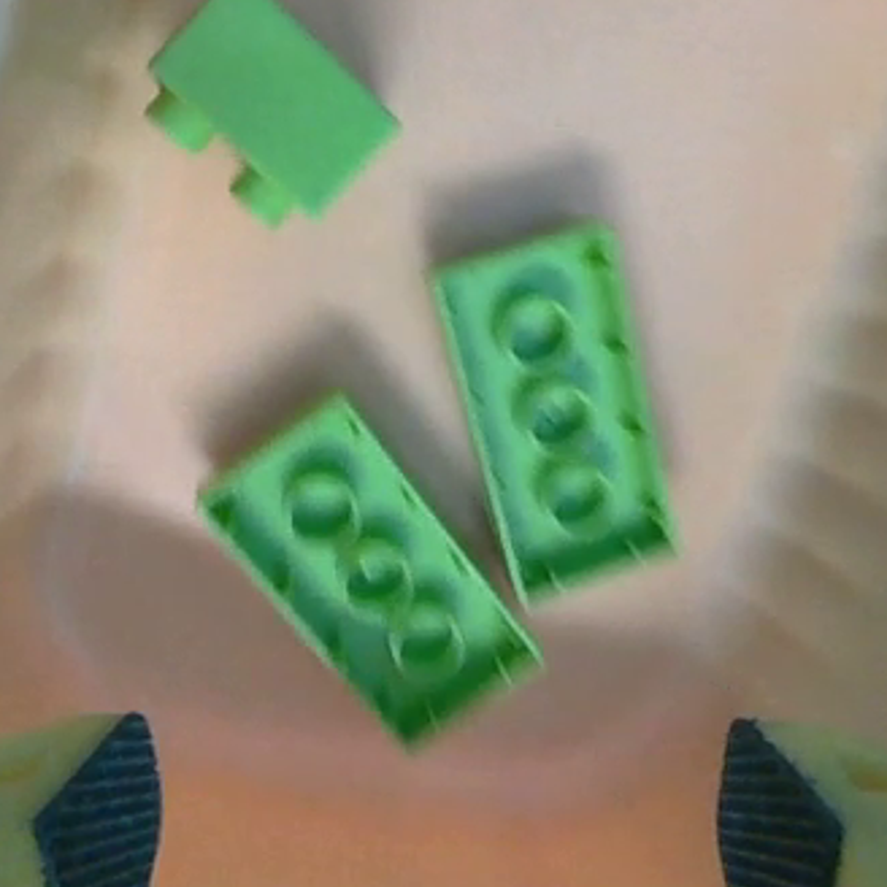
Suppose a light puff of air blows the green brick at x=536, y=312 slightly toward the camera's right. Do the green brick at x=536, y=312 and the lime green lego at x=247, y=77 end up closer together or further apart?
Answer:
further apart
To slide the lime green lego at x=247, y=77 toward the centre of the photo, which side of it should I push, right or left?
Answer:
left
